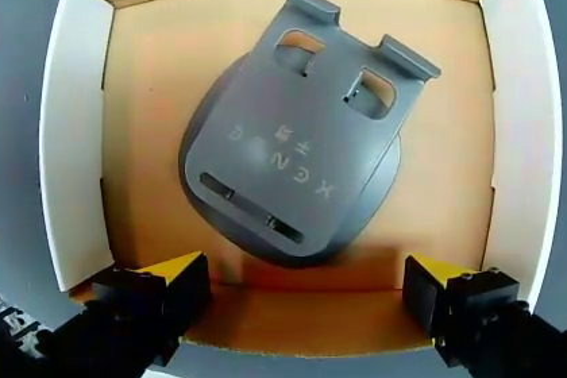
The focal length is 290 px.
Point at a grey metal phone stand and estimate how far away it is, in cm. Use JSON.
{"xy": [293, 157], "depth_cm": 9.1}
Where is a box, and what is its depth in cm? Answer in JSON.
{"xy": [73, 138], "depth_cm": 9.5}
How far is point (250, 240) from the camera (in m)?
0.108
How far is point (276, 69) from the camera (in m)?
0.090
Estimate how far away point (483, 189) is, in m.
0.109
